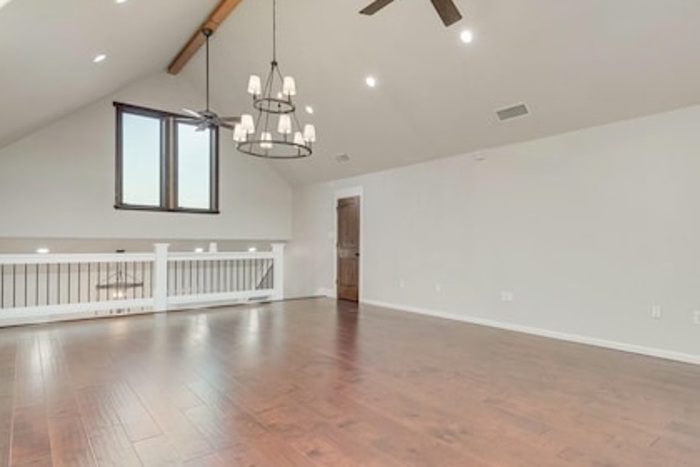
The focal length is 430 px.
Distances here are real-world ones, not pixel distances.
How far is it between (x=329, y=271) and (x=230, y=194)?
262 centimetres

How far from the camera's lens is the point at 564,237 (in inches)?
199

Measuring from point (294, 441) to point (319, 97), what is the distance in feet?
17.6

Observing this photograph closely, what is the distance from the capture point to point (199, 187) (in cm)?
908

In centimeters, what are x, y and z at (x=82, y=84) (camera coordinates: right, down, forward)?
(-352, -198, 617)

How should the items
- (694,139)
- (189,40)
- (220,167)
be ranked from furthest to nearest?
1. (220,167)
2. (189,40)
3. (694,139)

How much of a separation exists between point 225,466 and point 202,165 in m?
7.63

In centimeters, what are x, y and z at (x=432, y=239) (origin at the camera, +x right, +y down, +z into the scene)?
(139, 11, 688)

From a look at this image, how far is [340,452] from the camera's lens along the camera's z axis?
95.6 inches

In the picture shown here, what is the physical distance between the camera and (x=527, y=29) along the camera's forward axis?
4.03 m

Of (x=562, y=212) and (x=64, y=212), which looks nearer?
(x=562, y=212)

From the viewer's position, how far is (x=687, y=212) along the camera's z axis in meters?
4.02

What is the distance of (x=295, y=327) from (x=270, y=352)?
4.33 feet

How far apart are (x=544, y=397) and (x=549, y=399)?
0.14 ft

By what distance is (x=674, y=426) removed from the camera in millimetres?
2620

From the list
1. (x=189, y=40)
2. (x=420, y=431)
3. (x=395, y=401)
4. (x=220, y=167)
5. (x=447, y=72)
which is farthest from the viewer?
(x=220, y=167)

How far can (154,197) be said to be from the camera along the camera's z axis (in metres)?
8.66

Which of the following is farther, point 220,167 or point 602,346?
point 220,167

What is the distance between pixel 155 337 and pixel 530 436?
446cm

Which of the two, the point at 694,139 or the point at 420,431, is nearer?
the point at 420,431

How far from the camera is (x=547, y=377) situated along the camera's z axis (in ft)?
11.9

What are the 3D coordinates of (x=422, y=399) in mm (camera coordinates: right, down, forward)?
(571, 1271, 3188)

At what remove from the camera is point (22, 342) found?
5.23 meters
